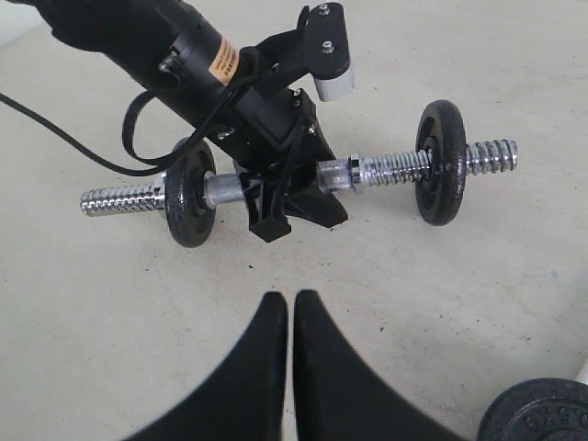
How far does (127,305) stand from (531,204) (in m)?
0.34

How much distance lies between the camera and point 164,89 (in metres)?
0.26

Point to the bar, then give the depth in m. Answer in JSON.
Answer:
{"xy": [386, 167], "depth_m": 0.314}

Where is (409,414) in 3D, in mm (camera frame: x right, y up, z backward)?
(17, -31, -66)

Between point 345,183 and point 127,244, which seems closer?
point 345,183

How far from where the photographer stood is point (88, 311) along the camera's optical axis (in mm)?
386

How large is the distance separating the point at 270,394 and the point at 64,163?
54.1 centimetres

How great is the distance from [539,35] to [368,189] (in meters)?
0.28

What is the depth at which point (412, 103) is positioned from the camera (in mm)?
469

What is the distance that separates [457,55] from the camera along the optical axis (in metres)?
0.51

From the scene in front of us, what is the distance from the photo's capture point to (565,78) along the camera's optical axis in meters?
0.44

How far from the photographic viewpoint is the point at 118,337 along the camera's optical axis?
361 millimetres

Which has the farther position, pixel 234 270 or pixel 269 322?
pixel 234 270

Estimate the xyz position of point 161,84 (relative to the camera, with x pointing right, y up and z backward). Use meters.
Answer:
(-0.072, 0.065, -0.252)

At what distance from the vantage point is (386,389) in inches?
2.92

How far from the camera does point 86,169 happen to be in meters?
0.52

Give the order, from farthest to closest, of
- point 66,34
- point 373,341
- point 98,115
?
point 98,115
point 373,341
point 66,34

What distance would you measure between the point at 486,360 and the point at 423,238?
0.10m
